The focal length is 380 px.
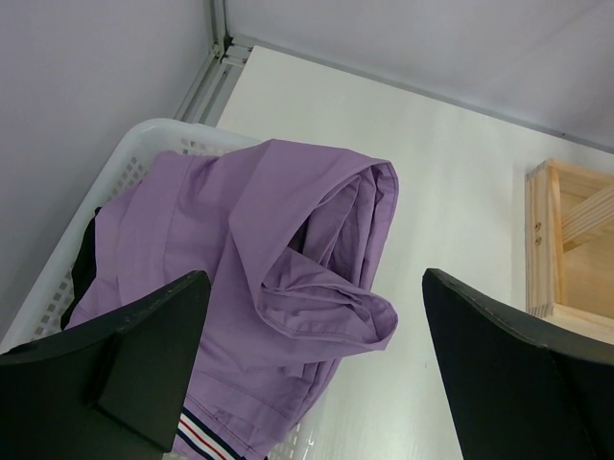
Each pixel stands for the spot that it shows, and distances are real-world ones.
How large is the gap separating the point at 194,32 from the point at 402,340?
53.8cm

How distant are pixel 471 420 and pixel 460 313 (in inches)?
1.13

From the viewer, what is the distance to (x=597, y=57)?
1.734ft

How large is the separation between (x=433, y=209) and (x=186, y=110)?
404 millimetres

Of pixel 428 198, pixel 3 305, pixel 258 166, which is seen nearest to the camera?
pixel 258 166

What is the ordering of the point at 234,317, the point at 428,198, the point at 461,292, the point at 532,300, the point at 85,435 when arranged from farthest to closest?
the point at 428,198 → the point at 532,300 → the point at 234,317 → the point at 461,292 → the point at 85,435

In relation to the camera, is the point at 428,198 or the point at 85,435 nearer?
the point at 85,435

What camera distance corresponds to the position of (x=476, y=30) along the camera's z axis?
53.7 cm

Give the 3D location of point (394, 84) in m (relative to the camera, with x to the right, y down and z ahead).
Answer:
(0.141, -0.248, 0.636)

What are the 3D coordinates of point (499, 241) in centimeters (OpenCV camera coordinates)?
(26.5, 1.6, 52.8)

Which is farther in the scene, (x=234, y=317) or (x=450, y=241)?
(x=450, y=241)

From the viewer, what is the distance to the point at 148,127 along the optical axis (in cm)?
40.7

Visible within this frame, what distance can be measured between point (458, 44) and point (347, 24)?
0.560 feet

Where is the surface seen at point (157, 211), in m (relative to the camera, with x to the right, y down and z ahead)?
(-0.129, -0.016, 0.312)

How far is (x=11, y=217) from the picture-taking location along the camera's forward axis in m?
0.325

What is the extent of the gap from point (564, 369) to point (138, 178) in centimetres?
43.9

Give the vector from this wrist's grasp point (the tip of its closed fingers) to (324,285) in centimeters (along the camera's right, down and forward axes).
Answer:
(0.9, 2.1, 12.9)

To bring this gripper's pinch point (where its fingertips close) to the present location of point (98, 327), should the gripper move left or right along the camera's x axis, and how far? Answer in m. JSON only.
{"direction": "left", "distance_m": 0.052}

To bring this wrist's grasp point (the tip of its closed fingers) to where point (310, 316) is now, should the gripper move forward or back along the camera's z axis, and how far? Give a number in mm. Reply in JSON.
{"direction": "forward", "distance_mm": 121}

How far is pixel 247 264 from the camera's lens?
26.5 cm

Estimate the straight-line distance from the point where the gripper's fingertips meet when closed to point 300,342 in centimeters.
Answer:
13.7

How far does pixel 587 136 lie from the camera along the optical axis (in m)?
0.646

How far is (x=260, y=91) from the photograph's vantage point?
23.01 inches

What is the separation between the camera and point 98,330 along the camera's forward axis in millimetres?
86

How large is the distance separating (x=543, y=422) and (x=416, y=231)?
0.460 meters

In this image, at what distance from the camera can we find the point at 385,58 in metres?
0.615
